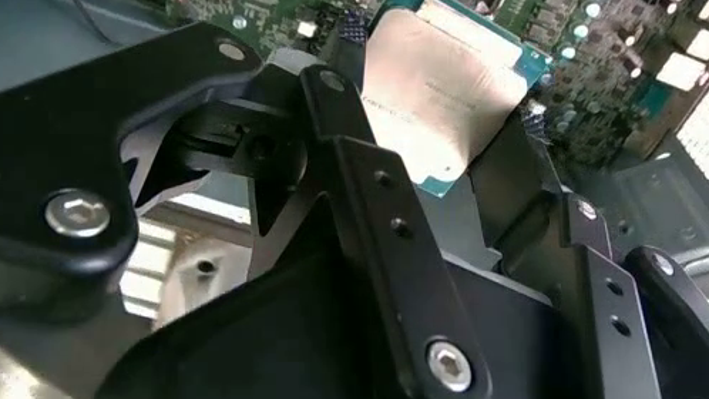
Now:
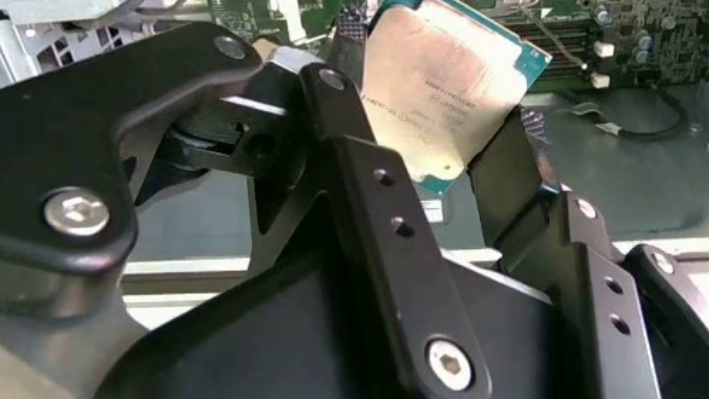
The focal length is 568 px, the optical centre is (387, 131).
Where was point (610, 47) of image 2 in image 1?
[541, 108]
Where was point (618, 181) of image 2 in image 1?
hidden
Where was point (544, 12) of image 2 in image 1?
hidden
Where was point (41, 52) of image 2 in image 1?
out of view
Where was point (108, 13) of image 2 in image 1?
out of view
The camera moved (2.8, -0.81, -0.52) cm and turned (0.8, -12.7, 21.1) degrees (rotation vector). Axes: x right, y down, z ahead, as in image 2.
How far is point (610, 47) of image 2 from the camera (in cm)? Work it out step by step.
In image 1: (541, 108)
Lens distortion: small
With the camera's turn undone = (541, 108) rotated by (-0.8, 12.7, -21.1) degrees = (664, 31)
Shift in x = 664 - 610 = 54 px
Pixels from centre = 664 - 387 = 277 px
Depth = (focal length · move right - pixels from centre · move ahead) / shift = (568 · 2.8 - 277 · (-0.52)) / 54 = (1590.4 - (-144.04)) / 54 = 1734.44 / 54 = 32.1 cm
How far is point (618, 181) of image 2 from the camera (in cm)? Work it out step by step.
In image 1: hidden, so can't triangulate
Estimated depth ≈ 28.5 cm
